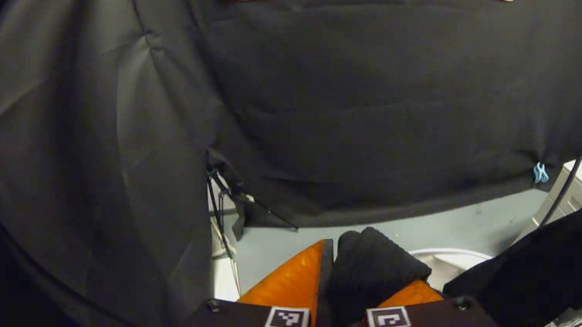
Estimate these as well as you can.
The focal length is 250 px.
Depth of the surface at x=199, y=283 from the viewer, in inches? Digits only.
33.1
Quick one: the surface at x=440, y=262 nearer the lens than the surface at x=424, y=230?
yes
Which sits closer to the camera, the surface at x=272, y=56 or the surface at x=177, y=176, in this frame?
surface at x=272, y=56
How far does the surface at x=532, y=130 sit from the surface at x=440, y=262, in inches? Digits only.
31.9
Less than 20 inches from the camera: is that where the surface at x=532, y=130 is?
no
